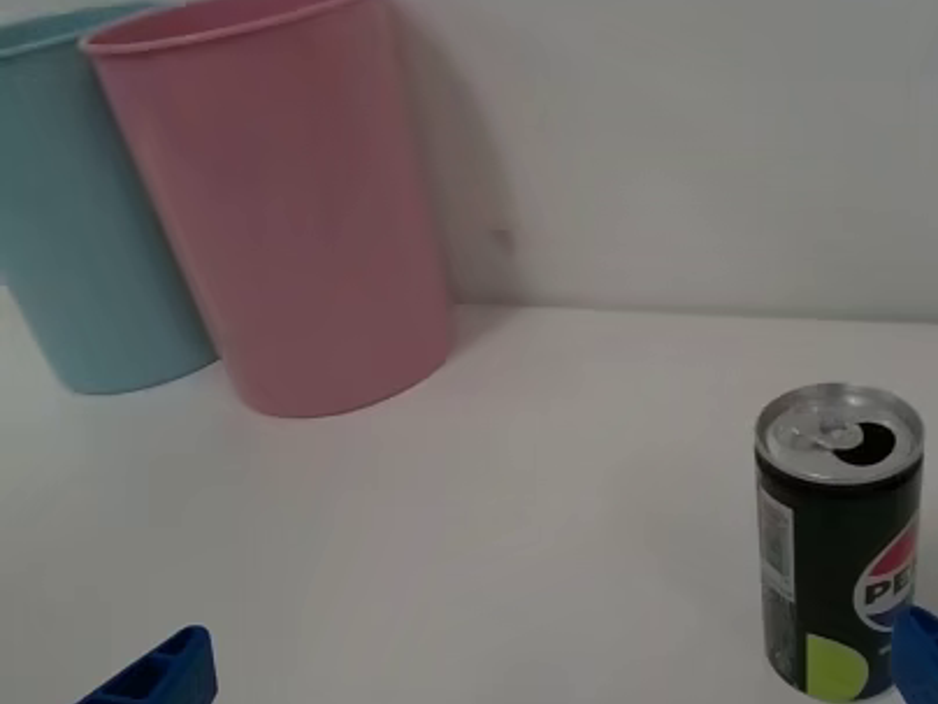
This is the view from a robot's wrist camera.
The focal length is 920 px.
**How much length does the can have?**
113 mm.

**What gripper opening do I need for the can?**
49 mm.

